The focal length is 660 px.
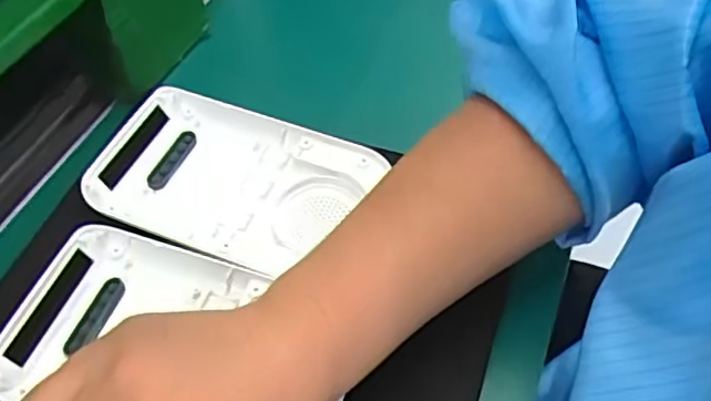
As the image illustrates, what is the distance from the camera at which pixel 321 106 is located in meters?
1.071

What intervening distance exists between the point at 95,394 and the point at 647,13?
0.822ft

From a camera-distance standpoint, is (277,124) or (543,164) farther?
(277,124)

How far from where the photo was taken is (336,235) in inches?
11.48

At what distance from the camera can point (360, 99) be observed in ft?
3.537

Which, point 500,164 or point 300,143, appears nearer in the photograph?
point 500,164

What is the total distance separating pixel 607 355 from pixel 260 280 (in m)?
0.164

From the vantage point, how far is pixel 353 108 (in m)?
1.082

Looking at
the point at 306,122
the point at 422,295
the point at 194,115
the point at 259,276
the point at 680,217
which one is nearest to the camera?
the point at 680,217

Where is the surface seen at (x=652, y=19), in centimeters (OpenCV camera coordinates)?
(11.5, -7.0, 25.7)

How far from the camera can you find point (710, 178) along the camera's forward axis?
0.693 feet

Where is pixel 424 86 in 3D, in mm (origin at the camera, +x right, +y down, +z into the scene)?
(114, -188, 1096)

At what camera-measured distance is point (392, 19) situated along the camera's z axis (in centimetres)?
95.4

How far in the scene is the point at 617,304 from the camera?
25.2cm

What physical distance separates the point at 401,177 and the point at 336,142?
3.84 inches

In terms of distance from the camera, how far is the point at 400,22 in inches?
38.20

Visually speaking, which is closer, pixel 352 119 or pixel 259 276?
pixel 259 276

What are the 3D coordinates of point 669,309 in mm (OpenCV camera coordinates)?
(112, 39, 236)

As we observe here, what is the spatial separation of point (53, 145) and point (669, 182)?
1.263 feet

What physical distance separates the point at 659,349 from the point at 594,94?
0.102 meters

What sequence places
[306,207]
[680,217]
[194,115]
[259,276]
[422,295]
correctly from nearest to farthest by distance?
[680,217] < [422,295] < [259,276] < [306,207] < [194,115]

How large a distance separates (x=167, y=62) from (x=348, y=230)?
0.226 m

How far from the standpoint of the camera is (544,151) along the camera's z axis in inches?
10.76
